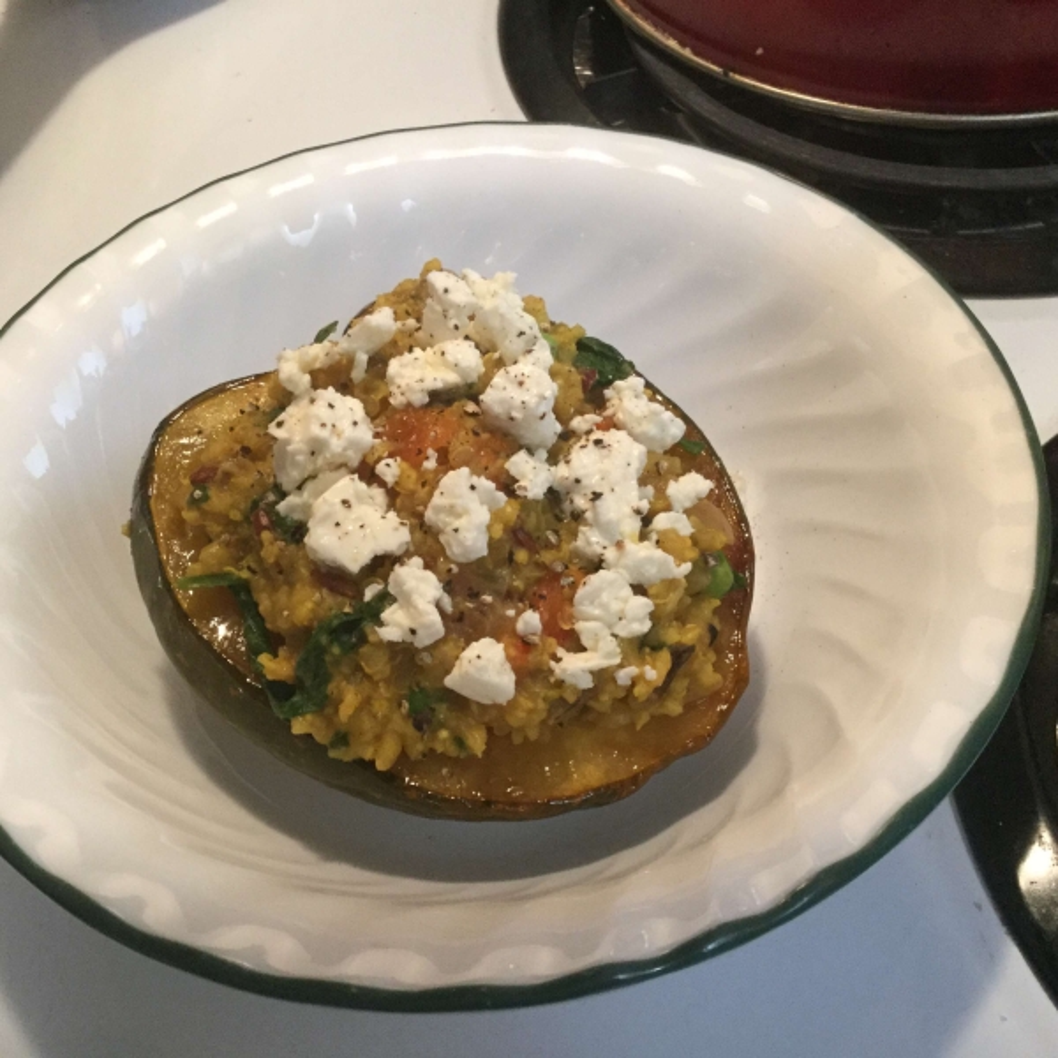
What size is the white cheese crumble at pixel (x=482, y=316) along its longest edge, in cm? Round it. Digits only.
3
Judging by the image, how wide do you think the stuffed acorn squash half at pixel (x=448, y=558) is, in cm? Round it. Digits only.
12
